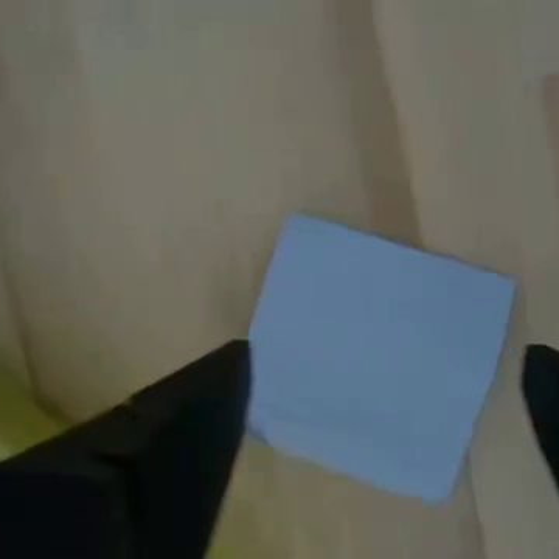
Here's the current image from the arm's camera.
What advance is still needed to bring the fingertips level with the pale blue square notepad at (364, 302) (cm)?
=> 4.8 cm.
